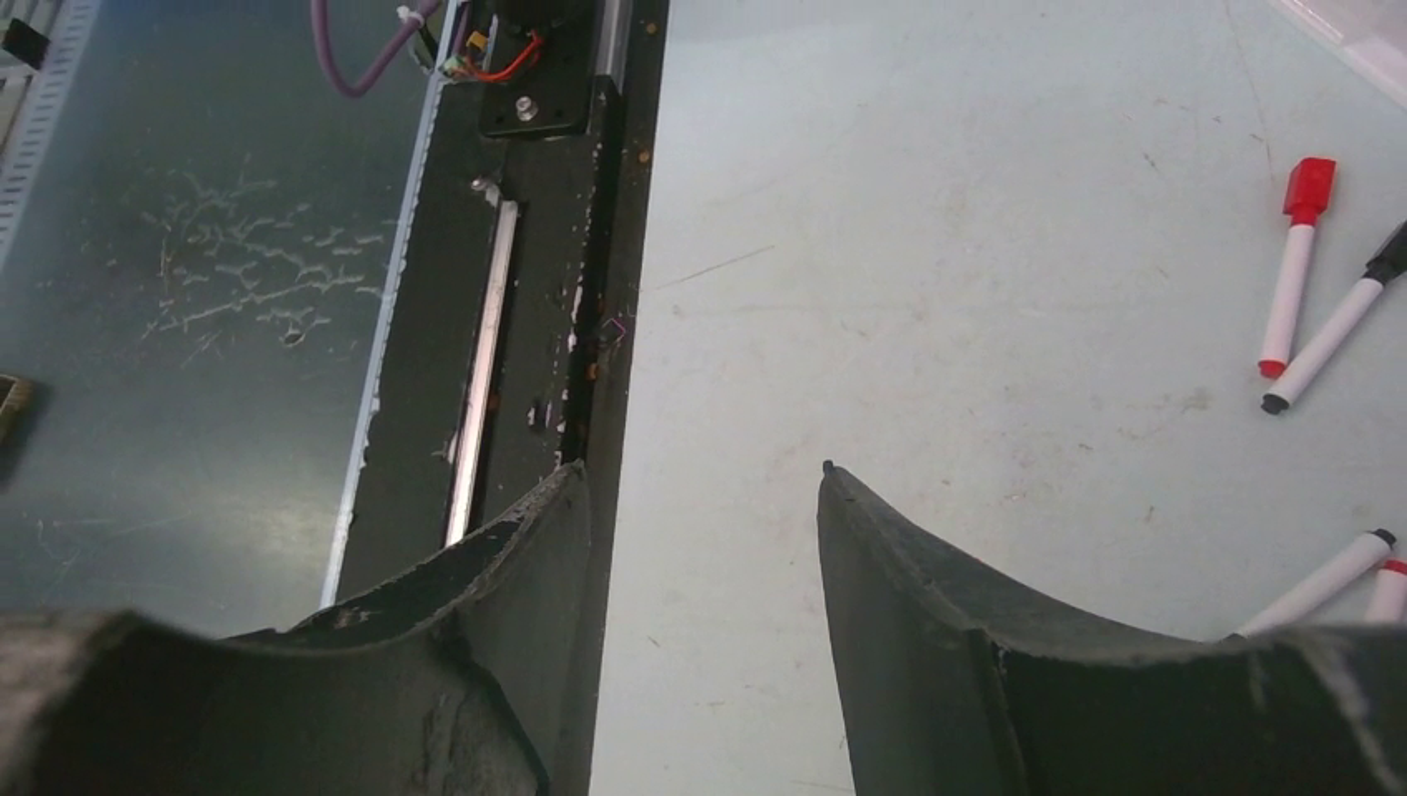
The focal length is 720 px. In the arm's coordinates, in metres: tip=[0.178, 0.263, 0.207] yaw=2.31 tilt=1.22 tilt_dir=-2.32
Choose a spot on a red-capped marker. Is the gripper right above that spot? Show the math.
Red-capped marker: pixel (1311, 178)
Where the gripper would land: (799, 564)
Gap right in the picture ≈ 0.239 m
Gap up in the picture ≈ 0.161 m
Picture right, in the arm's axes = (cos(yaw), sin(yaw)) = (cos(2.31), sin(2.31)) = (-0.674, 0.739)
Picture up, in the arm's axes = (-sin(yaw), cos(yaw)) = (-0.739, -0.674)
Move = gap right · picture right + gap up · picture up = 0.239 · (-0.674, 0.739) + 0.161 · (-0.739, -0.674) = (-0.280, 0.068) m
Target = tip + move = (0.178, 0.263) + (-0.280, 0.068) = (-0.102, 0.331) m
Distance to move = √((-0.280)² + 0.068²) = 0.288 m
Lined up (within 0.02 m)? 0.288 ≥ 0.02, so no
